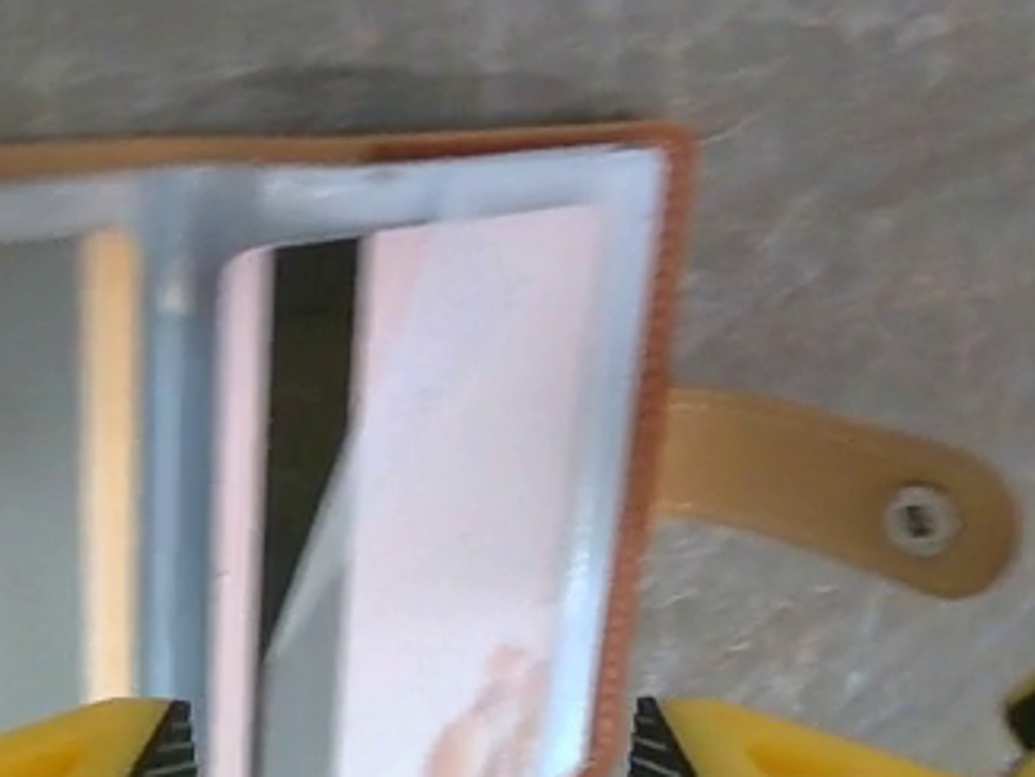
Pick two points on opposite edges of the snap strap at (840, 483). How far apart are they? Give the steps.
Physical size: about 2.1 cm
Edge pixels: (821, 556), (857, 421)
Size in pixels = sqrt((857 - 821)^2 + (556 - 421)^2) = 140 px
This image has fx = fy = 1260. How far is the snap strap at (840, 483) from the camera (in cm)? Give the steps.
Depth = focal length * physical size / size in pixels = 1260 * 2.1 / 140 = 18.9 cm
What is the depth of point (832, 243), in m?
0.21
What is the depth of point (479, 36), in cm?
15.1
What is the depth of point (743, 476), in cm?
18.7
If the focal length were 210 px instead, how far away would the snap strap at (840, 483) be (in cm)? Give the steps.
Depth = focal length * physical size / size in pixels = 210 * 2.1 / 140 = 3.1 cm
